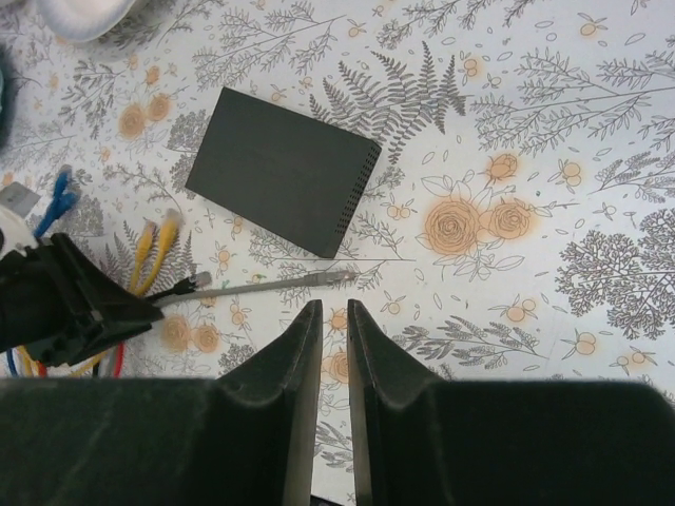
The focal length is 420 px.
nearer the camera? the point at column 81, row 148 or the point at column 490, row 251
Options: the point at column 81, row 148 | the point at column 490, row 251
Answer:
the point at column 490, row 251
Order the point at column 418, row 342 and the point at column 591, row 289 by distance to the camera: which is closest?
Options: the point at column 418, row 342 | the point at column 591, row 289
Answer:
the point at column 591, row 289
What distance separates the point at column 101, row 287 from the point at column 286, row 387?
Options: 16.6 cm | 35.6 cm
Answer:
35.6 cm
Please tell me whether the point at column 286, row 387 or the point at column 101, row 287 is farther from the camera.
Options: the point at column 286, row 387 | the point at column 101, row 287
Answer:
the point at column 101, row 287
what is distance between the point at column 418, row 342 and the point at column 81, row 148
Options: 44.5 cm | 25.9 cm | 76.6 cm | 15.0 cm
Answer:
44.5 cm
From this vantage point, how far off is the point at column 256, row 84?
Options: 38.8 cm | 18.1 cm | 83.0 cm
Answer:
38.8 cm
